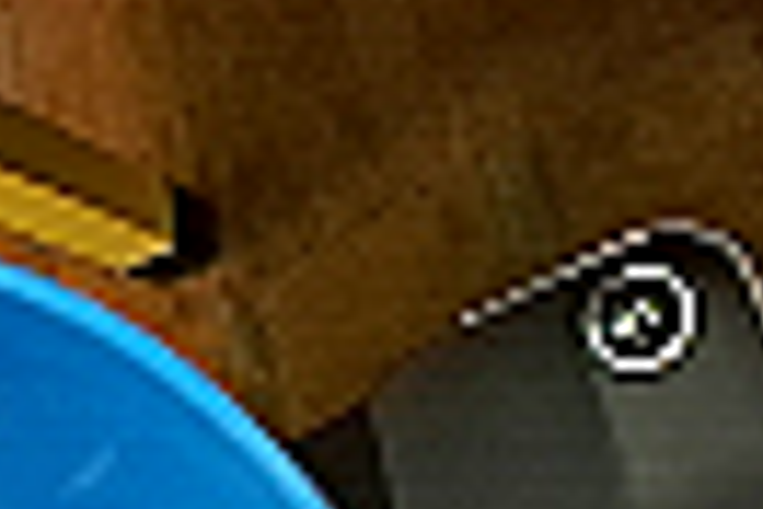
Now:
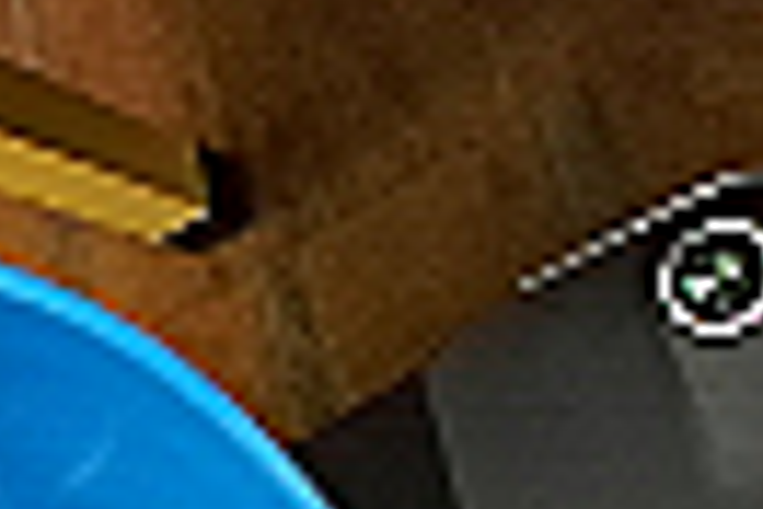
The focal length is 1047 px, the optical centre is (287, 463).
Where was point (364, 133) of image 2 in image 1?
[326, 177]
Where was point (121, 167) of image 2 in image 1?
[99, 201]
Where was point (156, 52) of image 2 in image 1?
[132, 92]
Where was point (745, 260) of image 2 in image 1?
[665, 305]
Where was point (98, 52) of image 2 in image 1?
[76, 88]
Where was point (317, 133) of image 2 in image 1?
[283, 175]
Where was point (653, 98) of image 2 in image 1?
[596, 158]
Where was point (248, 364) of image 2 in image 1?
hidden
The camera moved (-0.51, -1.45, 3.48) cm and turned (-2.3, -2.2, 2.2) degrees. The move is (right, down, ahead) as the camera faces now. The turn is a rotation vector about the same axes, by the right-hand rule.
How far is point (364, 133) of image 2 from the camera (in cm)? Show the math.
Same point in image 1: (326, 177)
Lens distortion: small
With the camera's turn undone = (326, 177) rotated by (2.3, 2.2, -2.2) degrees = (355, 129)
Parallax in x = 355 - 364 = -9 px, too small to triangulate
Estimated depth ≈ 99.1 cm
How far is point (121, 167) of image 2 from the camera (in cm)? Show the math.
Same point in image 1: (99, 201)
Lens distortion: small
With the camera's turn undone = (99, 201) rotated by (2.3, 2.2, -2.2) degrees = (128, 164)
Parallax in x = 128 - 121 = 7 px, too small to triangulate
Estimated depth ≈ 92.8 cm
